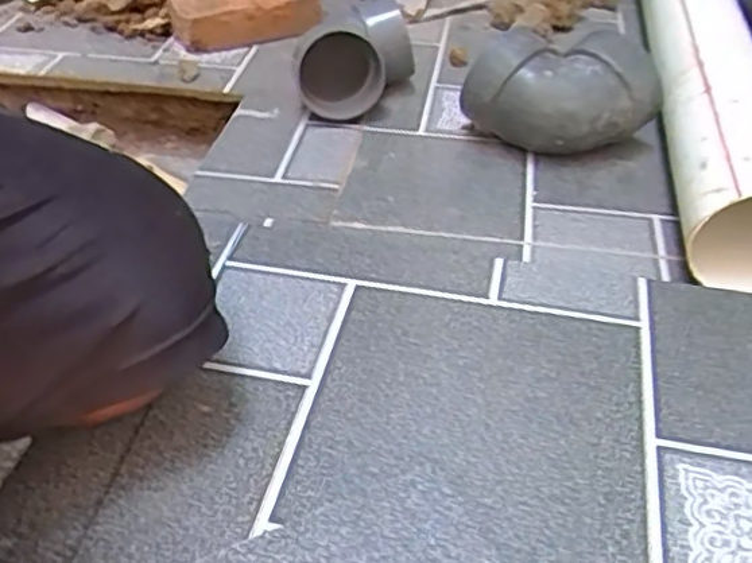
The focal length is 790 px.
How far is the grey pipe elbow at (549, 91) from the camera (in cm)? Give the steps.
Endpoints: (460, 89), (662, 93)
Real span ≈ 17.5 cm
Apparent span = sqrt((662 - 460)^2 + (93 - 89)^2) = 202 px
Depth = focal length * real span / apparent span = 790 * 17.5 / 202 = 68.4 cm
